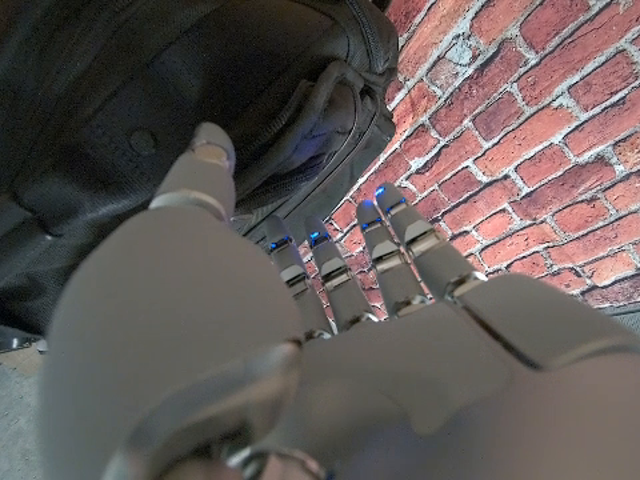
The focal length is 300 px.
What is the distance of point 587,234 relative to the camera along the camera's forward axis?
2.111 ft

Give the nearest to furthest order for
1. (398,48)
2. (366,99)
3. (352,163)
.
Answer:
(366,99)
(398,48)
(352,163)

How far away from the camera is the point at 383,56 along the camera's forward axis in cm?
26.2

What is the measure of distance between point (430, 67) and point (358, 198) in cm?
34.8

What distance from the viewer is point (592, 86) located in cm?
52.1

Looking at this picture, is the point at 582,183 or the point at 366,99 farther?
the point at 582,183

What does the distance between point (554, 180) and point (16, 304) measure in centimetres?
83.0

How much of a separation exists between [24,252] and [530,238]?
33.80 inches

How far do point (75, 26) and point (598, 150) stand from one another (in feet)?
2.536

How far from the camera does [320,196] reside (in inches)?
18.44

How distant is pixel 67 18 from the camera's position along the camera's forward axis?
0.428 feet

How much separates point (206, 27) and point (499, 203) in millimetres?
733

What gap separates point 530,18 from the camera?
1.693ft

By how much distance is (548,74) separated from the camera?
54.1cm

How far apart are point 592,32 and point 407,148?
0.354 metres

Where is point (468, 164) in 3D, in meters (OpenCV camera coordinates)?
(0.345, -0.160, 0.686)

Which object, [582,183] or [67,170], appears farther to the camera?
[582,183]

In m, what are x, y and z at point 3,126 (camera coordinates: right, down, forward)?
(-0.151, -0.050, 0.145)

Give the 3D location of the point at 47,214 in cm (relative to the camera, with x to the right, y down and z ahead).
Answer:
(-11.9, -1.0, 13.1)

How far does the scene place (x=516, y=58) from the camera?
21.72 inches

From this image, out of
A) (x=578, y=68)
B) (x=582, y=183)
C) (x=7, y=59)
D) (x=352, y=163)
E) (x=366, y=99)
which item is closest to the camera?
(x=7, y=59)

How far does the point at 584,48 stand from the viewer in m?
0.502

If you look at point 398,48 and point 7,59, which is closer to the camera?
point 7,59
